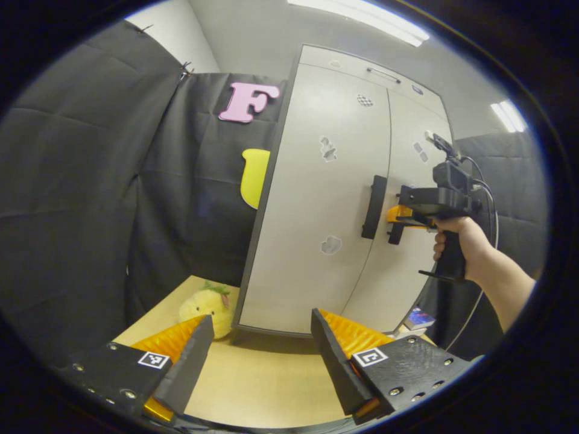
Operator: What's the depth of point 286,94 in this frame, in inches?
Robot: 15.2 inches
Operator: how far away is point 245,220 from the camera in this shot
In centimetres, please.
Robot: 90.7 centimetres
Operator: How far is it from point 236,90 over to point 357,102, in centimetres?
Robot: 84.1 centimetres
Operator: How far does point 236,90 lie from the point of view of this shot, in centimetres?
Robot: 87.2 centimetres
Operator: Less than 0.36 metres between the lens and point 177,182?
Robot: no
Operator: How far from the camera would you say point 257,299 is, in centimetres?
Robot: 43.6 centimetres
